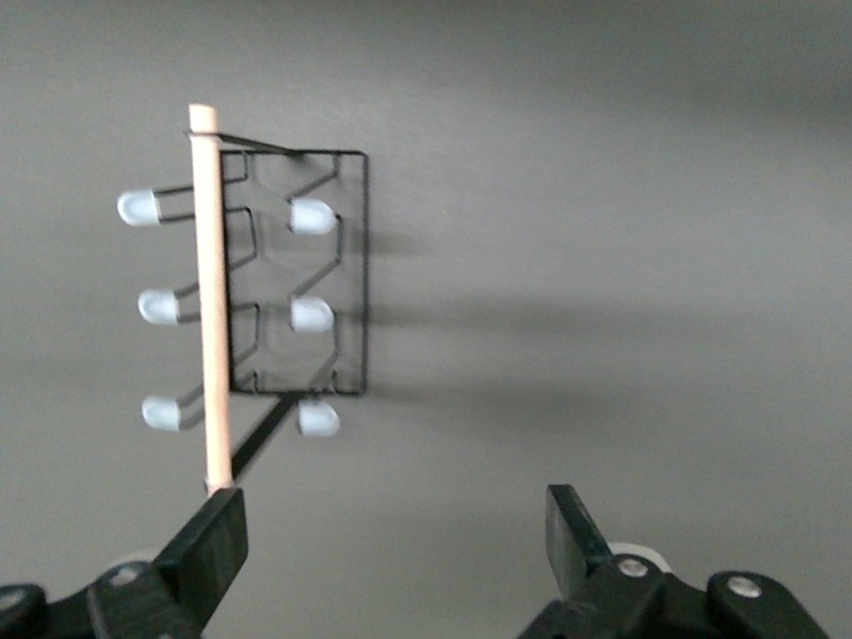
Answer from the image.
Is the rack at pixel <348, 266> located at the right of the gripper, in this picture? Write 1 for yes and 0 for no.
0
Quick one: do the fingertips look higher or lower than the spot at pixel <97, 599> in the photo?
higher
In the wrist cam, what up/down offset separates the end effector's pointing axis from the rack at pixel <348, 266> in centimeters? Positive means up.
+9
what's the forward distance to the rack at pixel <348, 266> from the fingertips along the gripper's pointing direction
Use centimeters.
32
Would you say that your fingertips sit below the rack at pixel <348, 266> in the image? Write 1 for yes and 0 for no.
1
